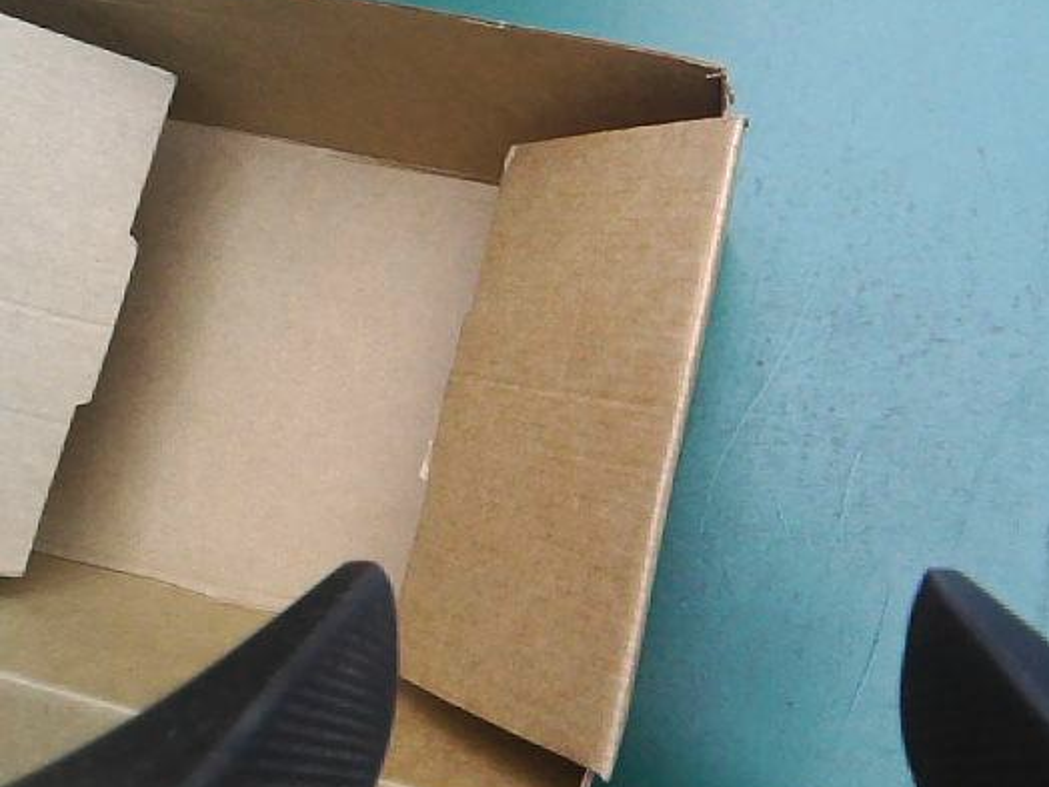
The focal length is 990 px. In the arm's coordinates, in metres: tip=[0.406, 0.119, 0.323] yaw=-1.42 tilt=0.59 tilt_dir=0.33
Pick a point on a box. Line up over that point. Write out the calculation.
Box: at (429, 233)
Going straight down, the gripper lands at: (715, 610)
Error right in the image ≈ -0.114 m
Error up in the image ≈ 0.144 m
Image right, in the arm's axes = (cos(yaw), sin(yaw)) = (cos(-1.42), sin(-1.42)) = (0.150, -0.989)
Image up, in the arm's axes = (-sin(yaw), cos(yaw)) = (0.989, 0.150)
Move = error right × image right + error up × image up = -0.114 × (0.150, -0.989) + 0.144 × (0.989, 0.150) = (0.125, 0.134) m
Goal = tip + move = (0.406, 0.119) + (0.125, 0.134) = (0.531, 0.253) m
Length of the move = √(0.125² + 0.134²) = 0.183 m
Lined up before moving (within 0.02 m)? 0.183 ≥ 0.02, so no
